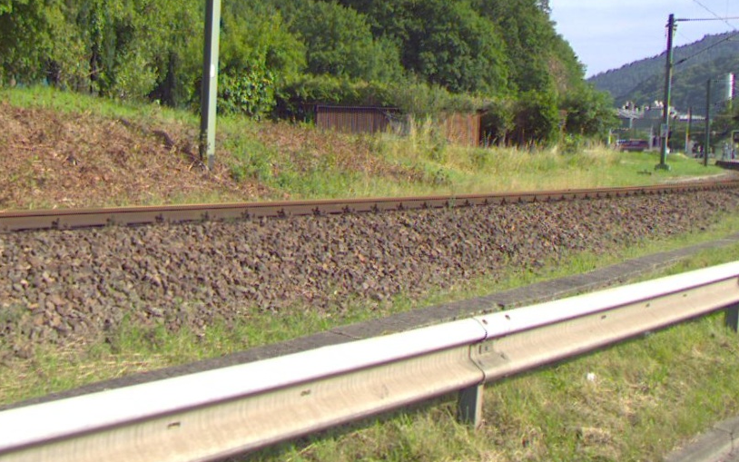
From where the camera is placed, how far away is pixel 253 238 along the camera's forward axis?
820 centimetres

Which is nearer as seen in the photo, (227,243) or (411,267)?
(227,243)

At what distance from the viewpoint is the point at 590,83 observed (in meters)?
62.2

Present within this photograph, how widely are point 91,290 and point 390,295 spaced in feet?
9.86

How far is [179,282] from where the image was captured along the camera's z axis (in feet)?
22.3

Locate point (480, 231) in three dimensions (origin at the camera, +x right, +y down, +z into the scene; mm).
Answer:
(1272, 2, 11321)

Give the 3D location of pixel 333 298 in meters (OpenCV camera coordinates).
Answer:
(-0.31, 0.53, 7.63)

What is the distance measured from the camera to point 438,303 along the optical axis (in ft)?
25.9

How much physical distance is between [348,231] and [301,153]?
424 inches

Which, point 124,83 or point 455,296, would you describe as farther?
point 124,83

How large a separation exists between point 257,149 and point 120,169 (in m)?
4.56

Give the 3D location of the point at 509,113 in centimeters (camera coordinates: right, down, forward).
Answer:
(748, -627, 5194)

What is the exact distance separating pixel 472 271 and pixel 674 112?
39928 millimetres

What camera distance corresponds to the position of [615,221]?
49.1 feet

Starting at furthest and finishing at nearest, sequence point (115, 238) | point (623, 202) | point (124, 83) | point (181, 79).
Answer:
point (124, 83) > point (181, 79) > point (623, 202) > point (115, 238)

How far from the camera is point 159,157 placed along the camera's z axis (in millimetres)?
15564

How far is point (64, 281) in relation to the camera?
20.1ft

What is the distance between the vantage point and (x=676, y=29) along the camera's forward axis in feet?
153

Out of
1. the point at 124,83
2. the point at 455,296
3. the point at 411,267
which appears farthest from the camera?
the point at 124,83

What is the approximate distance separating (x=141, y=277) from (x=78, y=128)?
9.55 m

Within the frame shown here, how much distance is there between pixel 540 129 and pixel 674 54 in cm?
858

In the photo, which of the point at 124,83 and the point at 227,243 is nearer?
the point at 227,243

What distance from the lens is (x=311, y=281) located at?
26.2 feet
